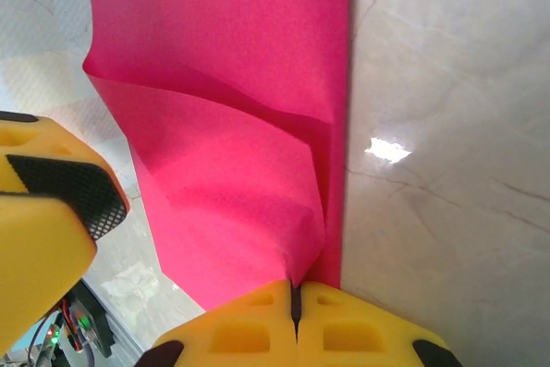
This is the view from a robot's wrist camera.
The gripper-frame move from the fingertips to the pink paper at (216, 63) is 18 millimetres to the left, 57 millimetres up and 14 millimetres forward.
